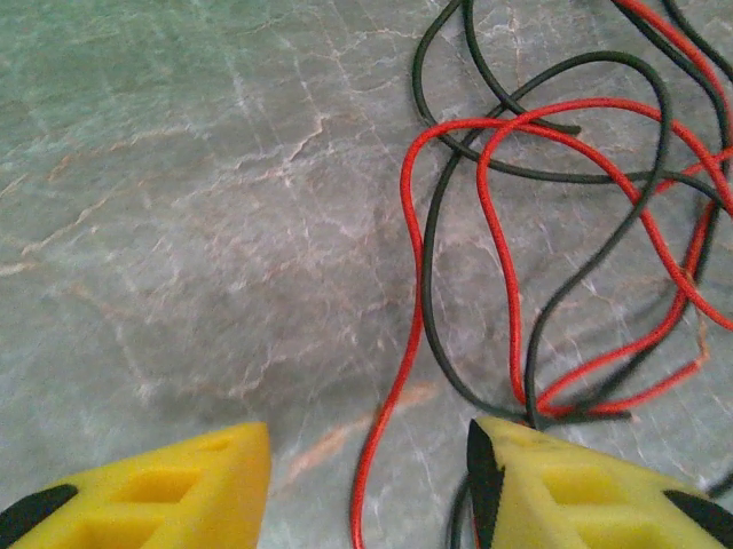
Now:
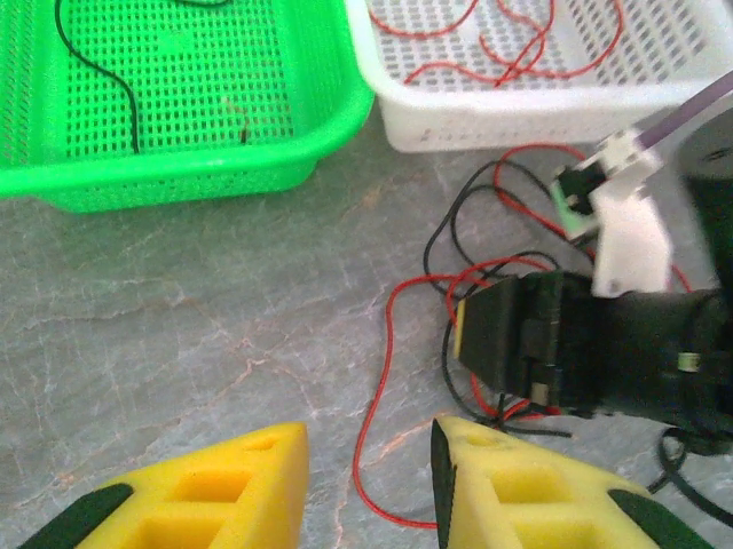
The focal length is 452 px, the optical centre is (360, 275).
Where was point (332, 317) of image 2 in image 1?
[201, 176]
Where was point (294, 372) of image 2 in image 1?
[103, 296]
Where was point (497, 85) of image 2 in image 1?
out of view
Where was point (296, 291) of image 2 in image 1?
[115, 107]
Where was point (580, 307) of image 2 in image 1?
out of view
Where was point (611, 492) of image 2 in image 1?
on the gripper
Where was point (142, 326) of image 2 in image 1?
out of view
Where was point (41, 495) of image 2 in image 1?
out of view
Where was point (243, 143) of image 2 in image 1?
out of view
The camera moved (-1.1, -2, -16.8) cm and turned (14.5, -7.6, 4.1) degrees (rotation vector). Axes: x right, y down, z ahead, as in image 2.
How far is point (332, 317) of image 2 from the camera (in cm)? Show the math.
Match in image 1: (201, 176)
Lens distortion: small
With the camera's turn undone = (201, 176) rotated by (-14.5, 7.6, -4.1) degrees = (266, 302)
Parallax in x = 266 - 332 = -66 px
Pixels from centre = 266 - 360 = -94 px
Depth = (focal length × move right - pixels from centre × move ahead) / parallax = (452 × (-1.1) - (-94) × (-16.8)) / (-66) = (-497.2 - 1579.2) / (-66) = -2076.4 / (-66) = 31.5 cm
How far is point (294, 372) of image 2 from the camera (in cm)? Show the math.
Match in image 1: (103, 296)
Lens distortion: small
With the camera's turn undone = (103, 296) rotated by (-14.5, 7.6, -4.1) degrees = (173, 426)
Parallax in x = 173 - 294 = -121 px
Pixels from centre = 173 - 360 = -187 px
Depth = (focal length × move right - pixels from centre × move ahead) / parallax = (452 × (-1.1) - (-187) × (-16.8)) / (-121) = (-497.2 - 3141.6) / (-121) = -3638.8 / (-121) = 30.1 cm
